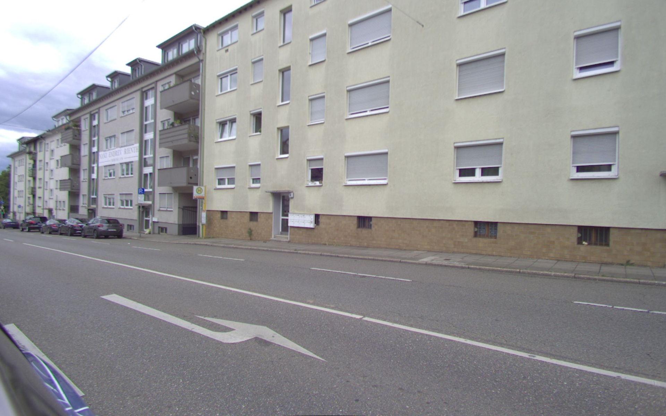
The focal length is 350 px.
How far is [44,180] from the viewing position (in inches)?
1934

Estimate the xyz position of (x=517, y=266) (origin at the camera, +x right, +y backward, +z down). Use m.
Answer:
(5.25, -9.56, 1.59)

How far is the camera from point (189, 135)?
22658 millimetres

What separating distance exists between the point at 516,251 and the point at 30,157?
2616 inches

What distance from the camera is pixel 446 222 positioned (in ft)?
41.2

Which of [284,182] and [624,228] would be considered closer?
[624,228]

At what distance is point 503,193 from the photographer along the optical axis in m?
11.4

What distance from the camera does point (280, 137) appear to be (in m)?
18.6

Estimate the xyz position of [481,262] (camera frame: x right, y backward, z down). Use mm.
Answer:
(4551, -10265, 1605)

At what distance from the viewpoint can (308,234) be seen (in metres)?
16.8

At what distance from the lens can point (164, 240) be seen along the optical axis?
23.4 meters

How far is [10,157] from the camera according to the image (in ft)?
206

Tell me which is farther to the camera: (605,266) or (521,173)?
(521,173)

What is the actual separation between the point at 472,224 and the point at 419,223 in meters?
1.96

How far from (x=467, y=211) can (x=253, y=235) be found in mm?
11812

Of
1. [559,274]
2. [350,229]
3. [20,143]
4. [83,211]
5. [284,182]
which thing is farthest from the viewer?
[20,143]

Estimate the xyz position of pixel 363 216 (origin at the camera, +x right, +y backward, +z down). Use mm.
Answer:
(1520, -15017, 423)

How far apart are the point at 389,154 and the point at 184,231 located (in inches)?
697

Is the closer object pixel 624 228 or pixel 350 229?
pixel 624 228

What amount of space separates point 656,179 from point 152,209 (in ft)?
95.5

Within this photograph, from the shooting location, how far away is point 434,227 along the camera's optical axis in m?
12.9

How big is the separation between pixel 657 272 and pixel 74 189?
4759 centimetres

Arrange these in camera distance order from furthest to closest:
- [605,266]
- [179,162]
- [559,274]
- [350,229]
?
1. [179,162]
2. [350,229]
3. [605,266]
4. [559,274]
